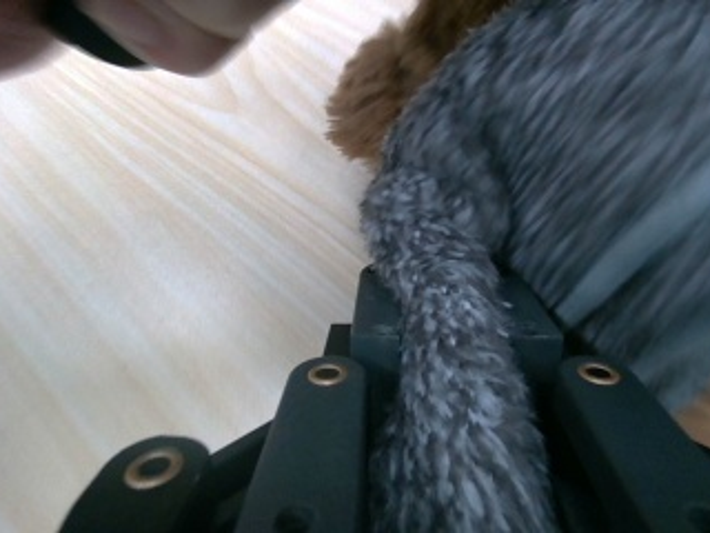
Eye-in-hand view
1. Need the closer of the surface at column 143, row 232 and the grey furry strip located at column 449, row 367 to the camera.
grey furry strip located at column 449, row 367
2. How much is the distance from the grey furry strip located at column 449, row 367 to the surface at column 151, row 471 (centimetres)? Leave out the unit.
4.2
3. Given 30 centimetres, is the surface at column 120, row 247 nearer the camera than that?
Yes
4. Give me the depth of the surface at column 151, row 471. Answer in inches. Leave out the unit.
2.5
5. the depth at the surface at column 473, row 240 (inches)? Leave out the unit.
3.5
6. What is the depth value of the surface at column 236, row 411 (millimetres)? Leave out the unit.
172
